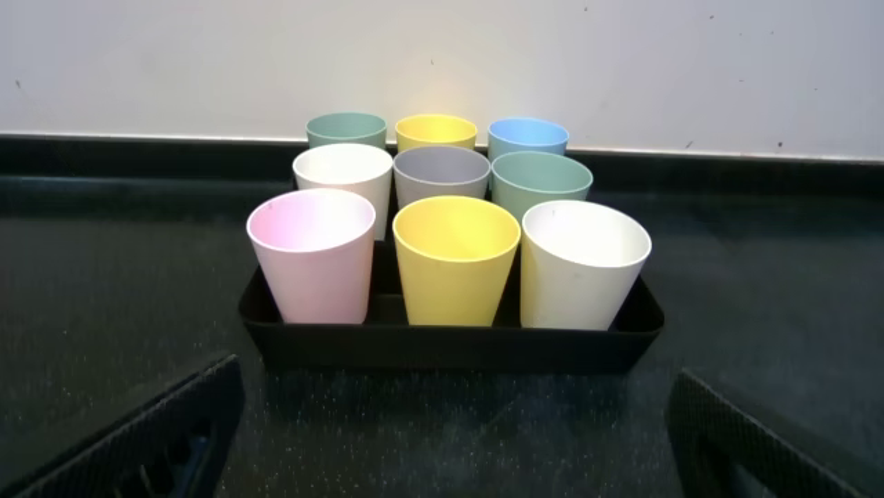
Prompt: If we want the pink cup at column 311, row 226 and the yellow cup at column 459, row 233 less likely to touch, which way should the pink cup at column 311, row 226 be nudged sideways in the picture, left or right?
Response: left

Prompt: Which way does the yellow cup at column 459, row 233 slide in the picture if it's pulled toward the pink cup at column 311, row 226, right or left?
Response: left

